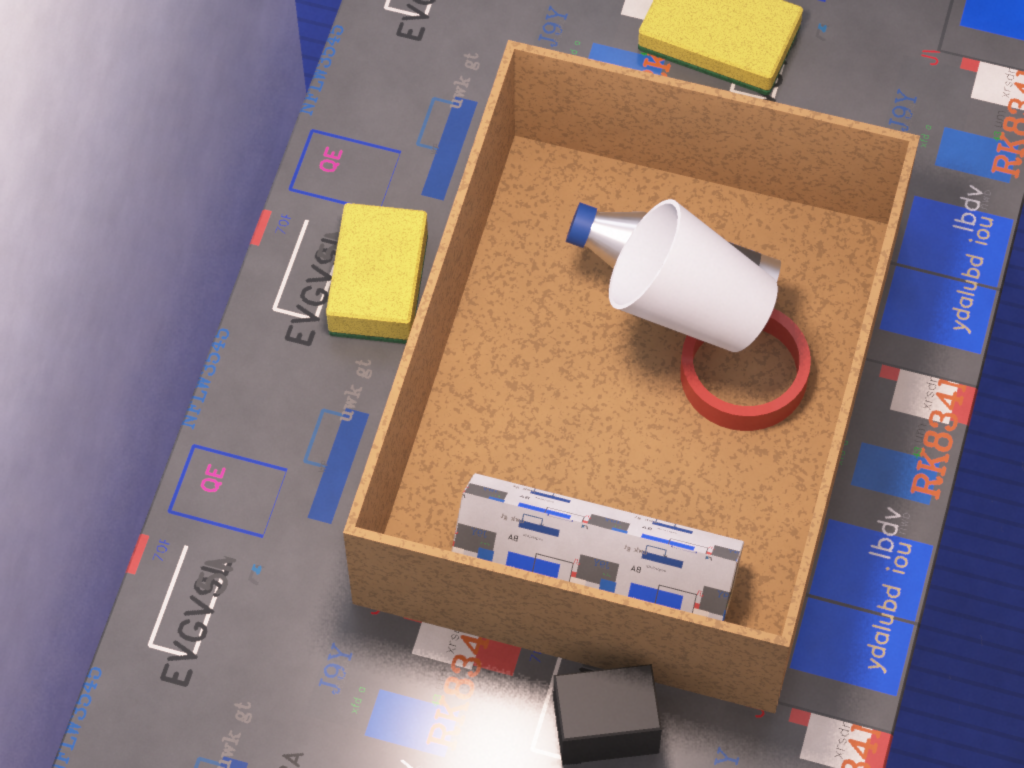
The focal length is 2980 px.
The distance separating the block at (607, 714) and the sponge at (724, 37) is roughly 1.8 feet.
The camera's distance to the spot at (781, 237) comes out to 7.2 feet.
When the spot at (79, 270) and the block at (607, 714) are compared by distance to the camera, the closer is the block at (607, 714).
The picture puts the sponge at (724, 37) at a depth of 7.4 feet.
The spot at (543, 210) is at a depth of 7.2 feet.
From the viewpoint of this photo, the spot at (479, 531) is 6.7 feet away.
